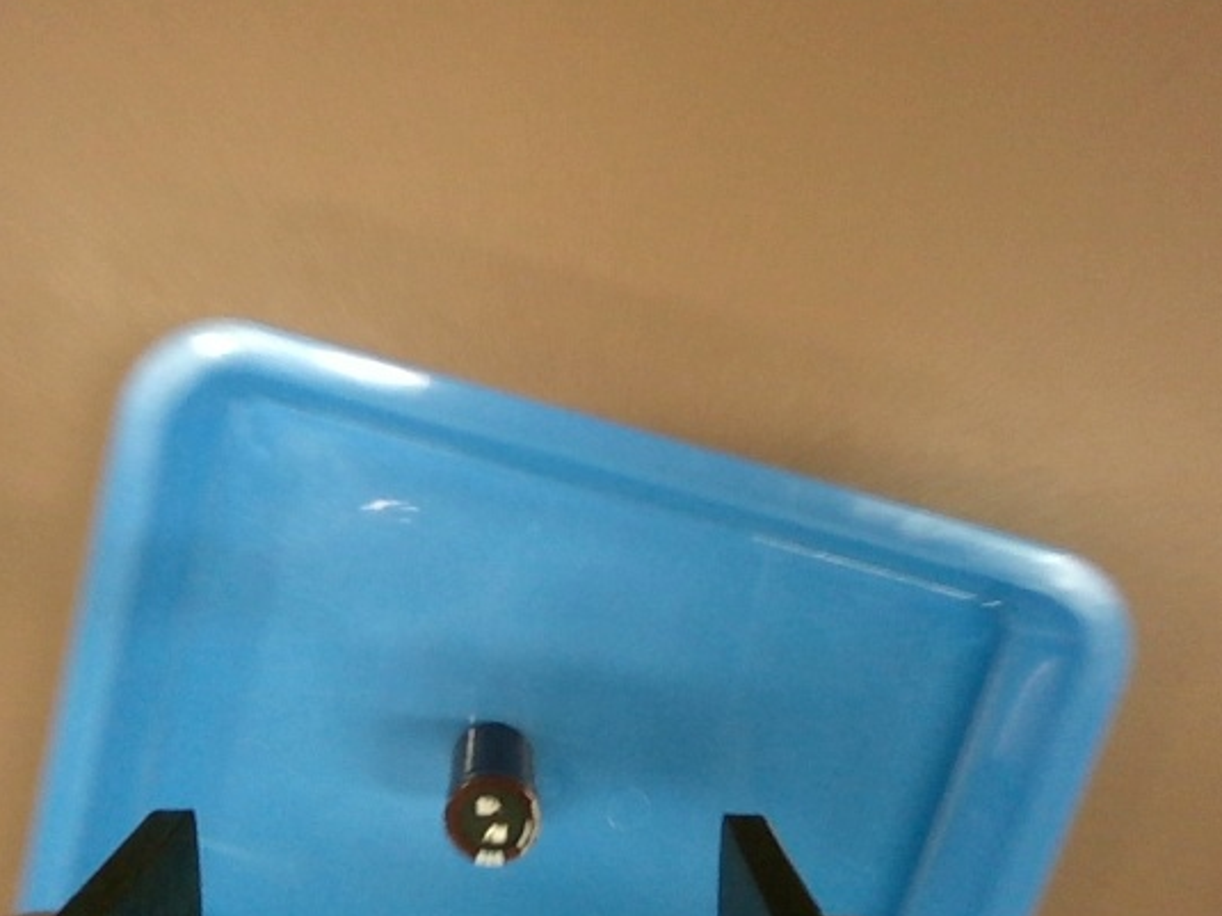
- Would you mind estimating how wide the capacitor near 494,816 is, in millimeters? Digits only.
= 26
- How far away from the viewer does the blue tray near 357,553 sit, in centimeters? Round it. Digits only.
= 30
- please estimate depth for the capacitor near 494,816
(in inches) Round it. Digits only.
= 11
